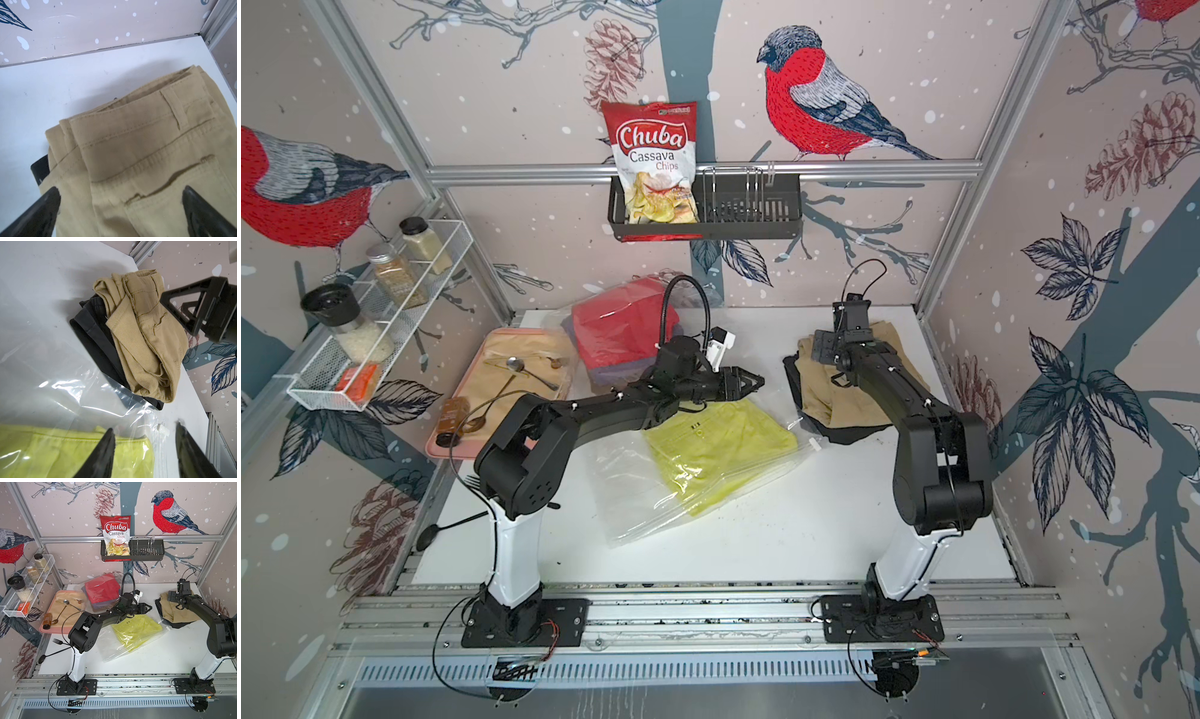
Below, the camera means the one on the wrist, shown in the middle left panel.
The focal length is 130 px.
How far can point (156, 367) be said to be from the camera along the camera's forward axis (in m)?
0.251

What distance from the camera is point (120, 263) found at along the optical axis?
0.435 metres

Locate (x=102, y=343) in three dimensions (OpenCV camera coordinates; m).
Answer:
(-0.024, -0.026, 0.234)

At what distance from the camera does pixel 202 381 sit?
1.757 feet

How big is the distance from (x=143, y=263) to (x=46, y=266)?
0.432m

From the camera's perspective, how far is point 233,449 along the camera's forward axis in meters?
0.539

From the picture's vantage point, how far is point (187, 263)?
0.437m

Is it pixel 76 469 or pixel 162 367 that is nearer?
pixel 76 469

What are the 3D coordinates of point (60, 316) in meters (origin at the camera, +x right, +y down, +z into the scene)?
(-0.091, -0.065, 0.239)

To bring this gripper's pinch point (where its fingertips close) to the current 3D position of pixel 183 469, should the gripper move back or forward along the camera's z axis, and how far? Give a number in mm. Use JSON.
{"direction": "back", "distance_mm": 19}

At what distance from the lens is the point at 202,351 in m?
0.498

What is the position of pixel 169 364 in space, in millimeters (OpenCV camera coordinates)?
(105, 10, 258)

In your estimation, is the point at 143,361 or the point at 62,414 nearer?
the point at 62,414

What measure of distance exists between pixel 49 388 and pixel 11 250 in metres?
0.196

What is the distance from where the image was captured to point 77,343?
242 mm

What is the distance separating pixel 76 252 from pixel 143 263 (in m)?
0.342

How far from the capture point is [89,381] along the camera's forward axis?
0.233 metres

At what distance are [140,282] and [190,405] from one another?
407 millimetres

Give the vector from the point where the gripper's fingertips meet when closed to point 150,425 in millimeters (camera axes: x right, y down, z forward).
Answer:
(51, 87, 191)

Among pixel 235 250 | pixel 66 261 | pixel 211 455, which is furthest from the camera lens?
pixel 211 455

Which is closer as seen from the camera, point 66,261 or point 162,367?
point 162,367

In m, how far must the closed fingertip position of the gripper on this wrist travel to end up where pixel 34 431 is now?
0.105

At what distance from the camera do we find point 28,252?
0.241m

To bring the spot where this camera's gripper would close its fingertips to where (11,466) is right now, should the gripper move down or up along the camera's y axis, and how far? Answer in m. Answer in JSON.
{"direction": "down", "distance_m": 0.027}

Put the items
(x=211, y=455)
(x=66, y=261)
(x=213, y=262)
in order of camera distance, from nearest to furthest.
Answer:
(x=66, y=261), (x=213, y=262), (x=211, y=455)

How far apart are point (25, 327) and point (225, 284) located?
0.253 metres

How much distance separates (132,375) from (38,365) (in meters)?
0.135
